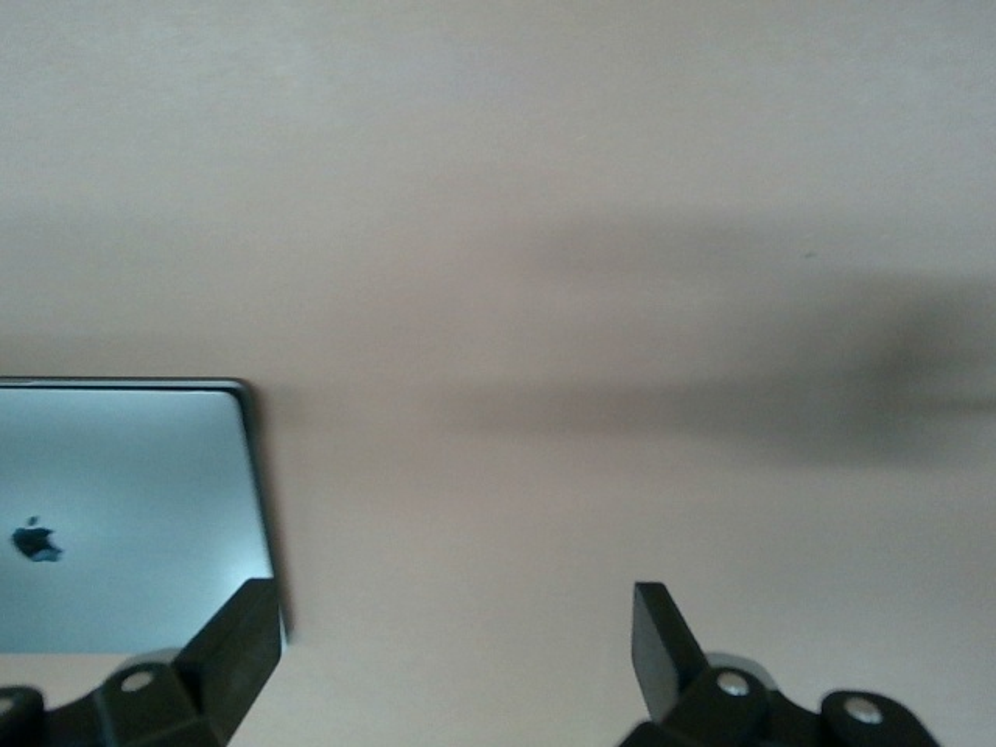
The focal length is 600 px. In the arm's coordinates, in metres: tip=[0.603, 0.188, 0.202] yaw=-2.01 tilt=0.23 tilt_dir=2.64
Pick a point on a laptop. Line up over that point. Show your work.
Laptop: pixel (126, 515)
Spot straight below the gripper: (484, 358)
Error right in the picture ≈ -0.234 m
Error up in the picture ≈ -0.102 m
Picture right, in the arm's axes = (cos(yaw), sin(yaw)) = (cos(-2.01), sin(-2.01)) = (-0.425, -0.905)
Picture up, in the arm's axes = (-sin(yaw), cos(yaw)) = (0.905, -0.425)
Move = error right × picture right + error up × picture up = -0.234 × (-0.425, -0.905) + (-0.102) × (0.905, -0.425) = (0.007, 0.255) m
Target = tip + move = (0.603, 0.188) + (0.007, 0.255) = (0.610, 0.443) m
Distance to move = √(0.007² + 0.255²) = 0.255 m
Lined up before the move (within 0.02 m)? 0.255 ≥ 0.02, so no
